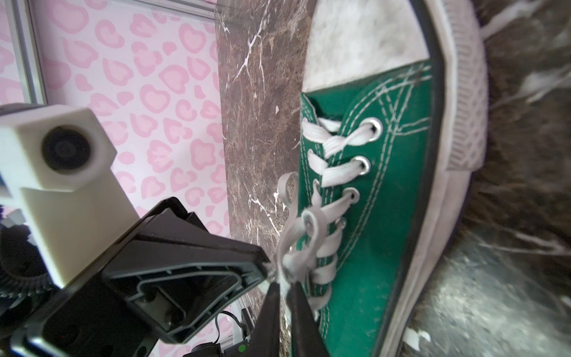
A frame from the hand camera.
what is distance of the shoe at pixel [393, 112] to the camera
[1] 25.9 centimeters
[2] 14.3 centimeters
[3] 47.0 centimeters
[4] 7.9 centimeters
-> [4]
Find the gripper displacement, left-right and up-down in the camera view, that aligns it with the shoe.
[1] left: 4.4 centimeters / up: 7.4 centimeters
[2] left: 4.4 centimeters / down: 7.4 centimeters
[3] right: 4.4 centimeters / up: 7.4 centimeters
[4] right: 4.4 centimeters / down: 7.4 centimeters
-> [3]
